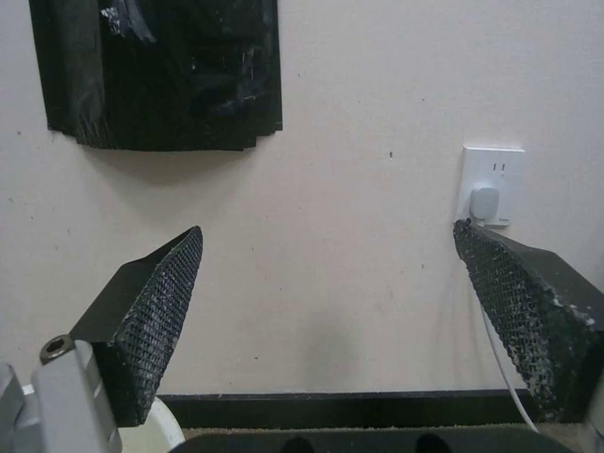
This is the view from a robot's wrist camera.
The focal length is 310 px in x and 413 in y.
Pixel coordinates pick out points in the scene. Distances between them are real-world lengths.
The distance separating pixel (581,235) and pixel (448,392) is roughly 29 cm.
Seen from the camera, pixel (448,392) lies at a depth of 55 cm.
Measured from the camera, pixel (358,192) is 46 cm away.
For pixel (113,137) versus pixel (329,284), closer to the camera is pixel (113,137).
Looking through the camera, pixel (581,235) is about 47 cm away.
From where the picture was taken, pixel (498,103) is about 43 cm away.
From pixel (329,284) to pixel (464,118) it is 27 cm.
